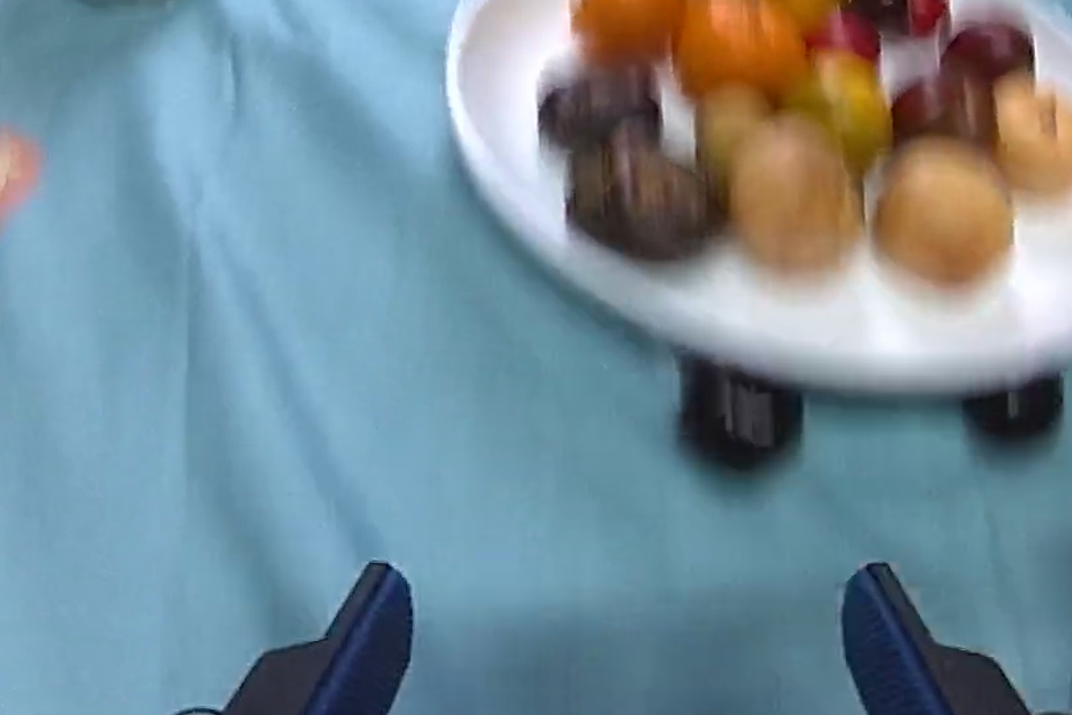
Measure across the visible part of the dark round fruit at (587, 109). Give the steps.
Real span ≈ 3.9 cm
Edge pixels: (539, 114), (658, 103)
Span in pixels = √((658 − 539)² + (114 − 103)²) = 120 px
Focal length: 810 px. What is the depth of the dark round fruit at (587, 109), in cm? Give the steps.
Depth = focal length × real span / span in pixels = 810 × 3.9 / 120 = 26.3 cm
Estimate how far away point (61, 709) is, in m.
0.16
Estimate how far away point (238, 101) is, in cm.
28.1
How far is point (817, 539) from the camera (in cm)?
20.7
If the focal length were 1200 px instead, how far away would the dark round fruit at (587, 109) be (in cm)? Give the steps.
Depth = focal length × real span / span in pixels = 1200 × 3.9 / 120 = 39.0 cm
